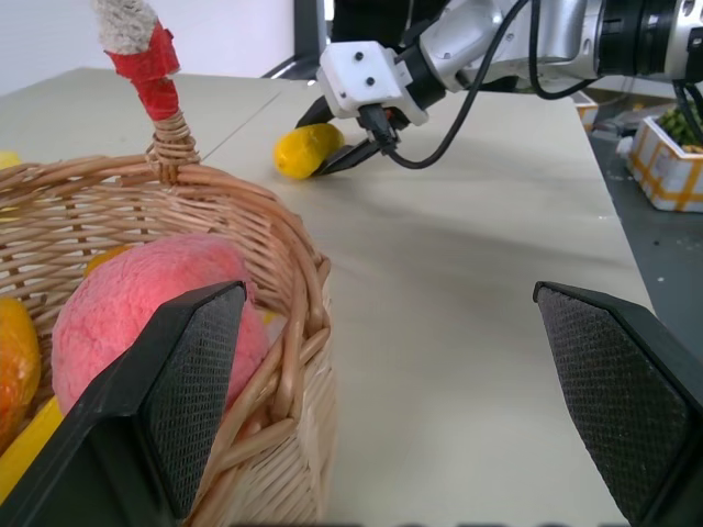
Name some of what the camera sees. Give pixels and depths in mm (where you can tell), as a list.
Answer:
- lemon [301,152]: 393 mm
- box [671,165]
- peach [136,314]: 128 mm

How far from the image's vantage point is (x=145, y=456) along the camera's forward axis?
6.1cm

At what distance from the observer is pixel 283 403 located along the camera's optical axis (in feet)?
0.376

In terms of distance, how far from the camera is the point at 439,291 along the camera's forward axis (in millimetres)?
290

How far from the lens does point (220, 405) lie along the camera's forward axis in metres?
0.088

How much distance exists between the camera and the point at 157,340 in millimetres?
69

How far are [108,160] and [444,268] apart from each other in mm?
217

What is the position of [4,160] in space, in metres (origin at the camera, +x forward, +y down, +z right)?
(0.368, -0.091, -0.301)

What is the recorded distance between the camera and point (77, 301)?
13.9cm

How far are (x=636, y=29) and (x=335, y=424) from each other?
304 mm

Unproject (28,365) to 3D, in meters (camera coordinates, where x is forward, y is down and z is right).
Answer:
(0.198, 0.047, -0.151)

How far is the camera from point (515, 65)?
1.017 ft

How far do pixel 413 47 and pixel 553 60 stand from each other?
105 mm

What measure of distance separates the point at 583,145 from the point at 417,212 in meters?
0.245

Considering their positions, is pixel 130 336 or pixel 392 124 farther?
pixel 392 124

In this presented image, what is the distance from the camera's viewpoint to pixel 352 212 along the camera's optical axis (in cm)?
36.7

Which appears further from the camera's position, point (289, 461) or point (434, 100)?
point (434, 100)

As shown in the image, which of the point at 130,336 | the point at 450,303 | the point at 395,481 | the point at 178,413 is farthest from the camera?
the point at 450,303
